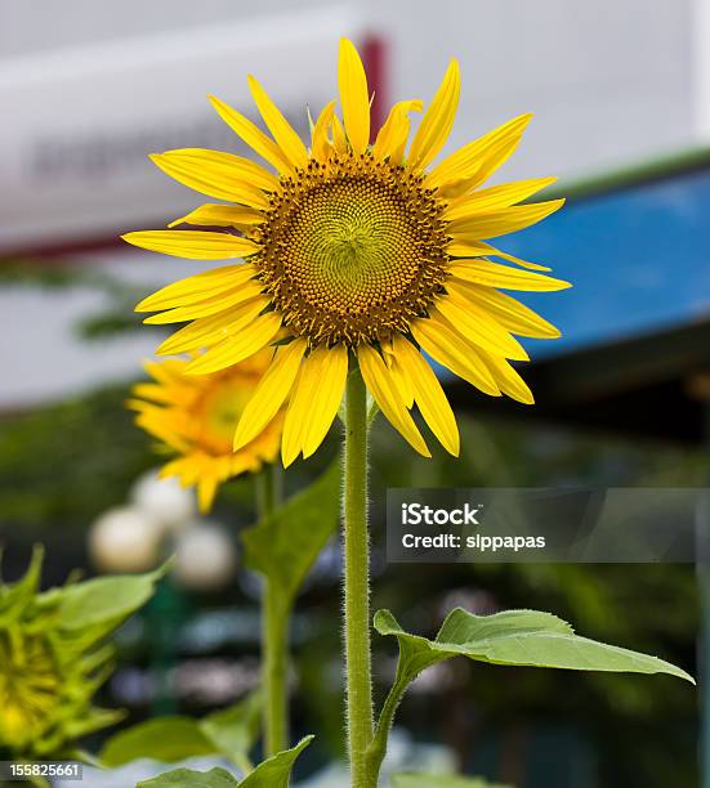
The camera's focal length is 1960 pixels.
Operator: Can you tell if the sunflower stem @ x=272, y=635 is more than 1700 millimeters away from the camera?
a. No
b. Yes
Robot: a. No
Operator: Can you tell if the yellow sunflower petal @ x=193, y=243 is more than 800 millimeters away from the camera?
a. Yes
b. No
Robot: a. Yes
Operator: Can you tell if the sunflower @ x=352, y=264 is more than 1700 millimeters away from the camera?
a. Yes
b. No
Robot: b. No
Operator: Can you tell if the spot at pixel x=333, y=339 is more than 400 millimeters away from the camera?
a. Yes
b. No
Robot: a. Yes
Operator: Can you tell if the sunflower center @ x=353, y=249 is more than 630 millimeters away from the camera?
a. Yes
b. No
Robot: a. Yes
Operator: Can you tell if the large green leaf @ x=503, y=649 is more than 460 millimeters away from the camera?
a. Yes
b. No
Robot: a. Yes
